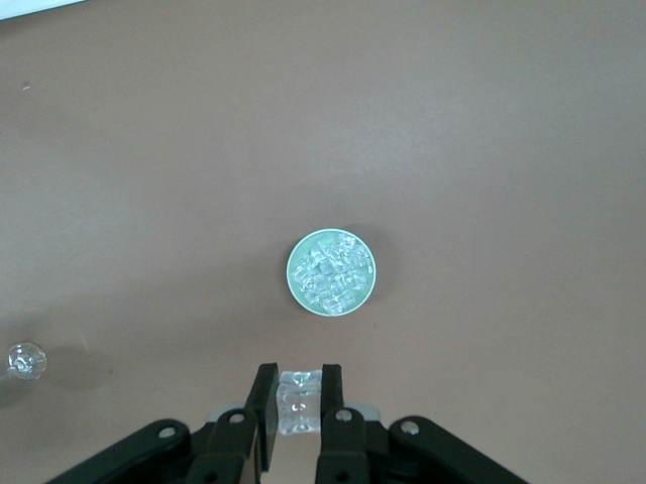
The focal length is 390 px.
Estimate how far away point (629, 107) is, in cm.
58.9
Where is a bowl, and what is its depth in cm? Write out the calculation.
Pixel: (332, 272)
Opposite edges: (286, 272), (377, 272)
Apparent size = 377 - 286 = 91 px
Actual size ≈ 13.7 cm
Depth = focal length · actual size / apparent size = 390 · 13.7 / 91 = 58.7 cm
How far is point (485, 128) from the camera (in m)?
0.599
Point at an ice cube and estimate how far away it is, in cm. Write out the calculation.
Pixel: (298, 409)
Opposite edges: (298, 371), (298, 434)
Apparent size = 434 - 371 = 63 px
Actual size ≈ 2.4 cm
Depth = focal length · actual size / apparent size = 390 · 2.4 / 63 = 14.9 cm
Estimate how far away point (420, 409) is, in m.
0.665
